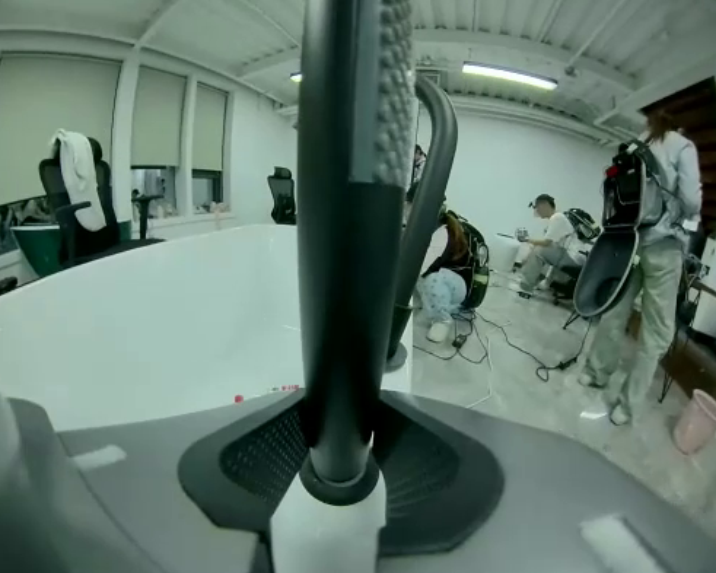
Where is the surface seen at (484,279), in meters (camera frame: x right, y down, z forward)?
(0.849, -0.048, 1.374)

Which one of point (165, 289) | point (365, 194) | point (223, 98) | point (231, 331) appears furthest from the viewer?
point (223, 98)

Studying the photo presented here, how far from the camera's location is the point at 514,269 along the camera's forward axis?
127.28 inches

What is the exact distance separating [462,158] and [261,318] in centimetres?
385.7

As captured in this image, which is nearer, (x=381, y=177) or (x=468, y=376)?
(x=381, y=177)

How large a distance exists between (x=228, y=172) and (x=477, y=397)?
430.0 centimetres

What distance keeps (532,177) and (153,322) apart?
15.174 ft

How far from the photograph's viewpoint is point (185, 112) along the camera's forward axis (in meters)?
2.089

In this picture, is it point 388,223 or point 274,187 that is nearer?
point 388,223

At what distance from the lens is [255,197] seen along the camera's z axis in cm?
378.0

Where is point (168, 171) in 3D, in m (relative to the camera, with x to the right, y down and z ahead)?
(-2.736, -1.686, 2.347)

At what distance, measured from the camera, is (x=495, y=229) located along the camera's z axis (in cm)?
338.1

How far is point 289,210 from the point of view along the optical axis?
9.768ft

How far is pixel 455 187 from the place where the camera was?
3.379 m

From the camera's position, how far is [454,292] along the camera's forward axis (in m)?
1.125

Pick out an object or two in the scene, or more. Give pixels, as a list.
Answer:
- person [655, 255]

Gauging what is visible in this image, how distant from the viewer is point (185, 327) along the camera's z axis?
619 millimetres

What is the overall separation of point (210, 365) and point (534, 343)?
1.910 m
